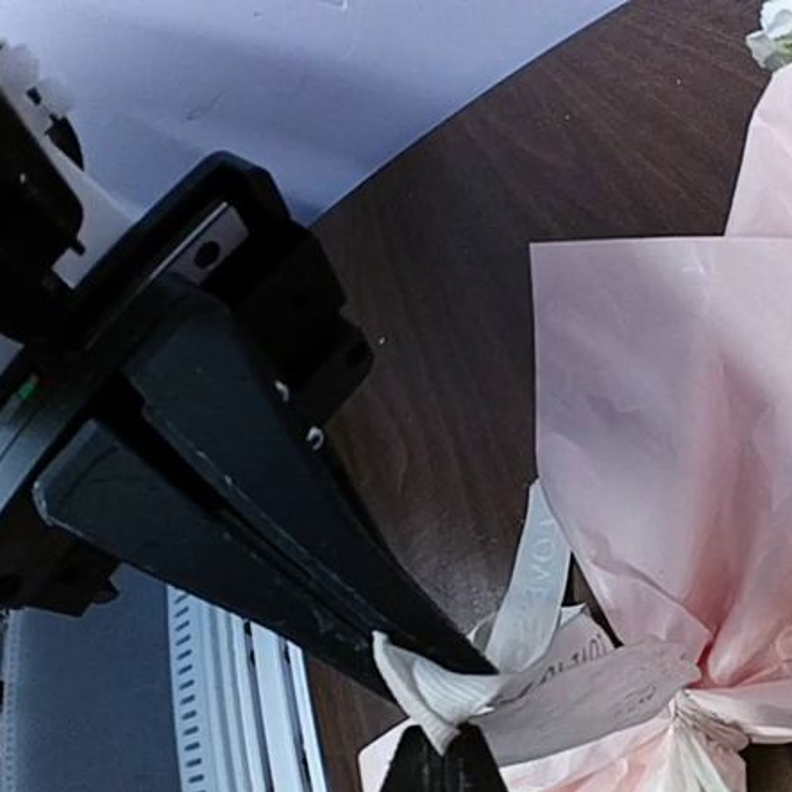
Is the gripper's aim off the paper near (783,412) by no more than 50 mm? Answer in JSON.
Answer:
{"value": false}
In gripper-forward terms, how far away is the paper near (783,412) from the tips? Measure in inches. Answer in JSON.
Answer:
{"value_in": 4.2}
